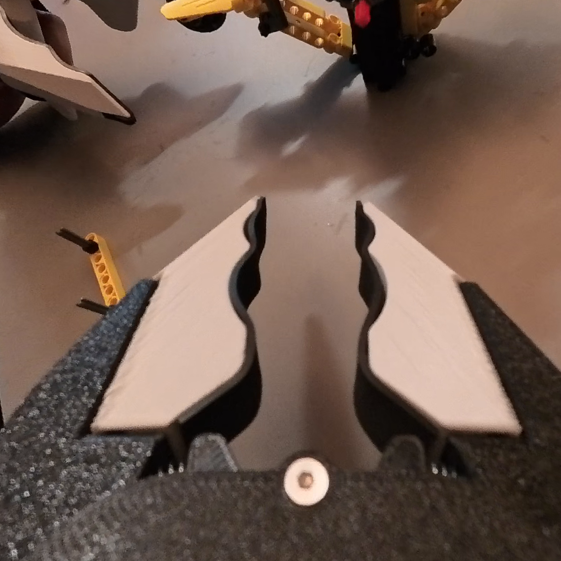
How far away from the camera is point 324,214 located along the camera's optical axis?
0.188 metres

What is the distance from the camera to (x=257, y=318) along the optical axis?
0.182m

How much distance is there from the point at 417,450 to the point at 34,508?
0.055m

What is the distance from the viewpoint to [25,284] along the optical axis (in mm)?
249

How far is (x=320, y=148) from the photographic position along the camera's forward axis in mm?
202

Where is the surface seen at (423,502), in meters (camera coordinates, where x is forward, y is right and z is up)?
(0.052, 0.019, -0.029)

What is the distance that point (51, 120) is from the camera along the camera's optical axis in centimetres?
30.8

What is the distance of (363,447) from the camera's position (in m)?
0.148

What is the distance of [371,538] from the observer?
5.0 centimetres

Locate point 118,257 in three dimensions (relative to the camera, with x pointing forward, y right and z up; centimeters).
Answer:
(22.9, -9.1, 1.6)

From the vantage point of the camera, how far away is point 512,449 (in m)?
0.060

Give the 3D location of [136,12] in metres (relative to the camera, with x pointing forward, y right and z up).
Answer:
(0.246, -0.094, 0.181)

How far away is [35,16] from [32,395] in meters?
0.259

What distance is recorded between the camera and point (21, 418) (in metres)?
0.071

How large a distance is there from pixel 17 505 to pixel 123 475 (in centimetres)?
1.4
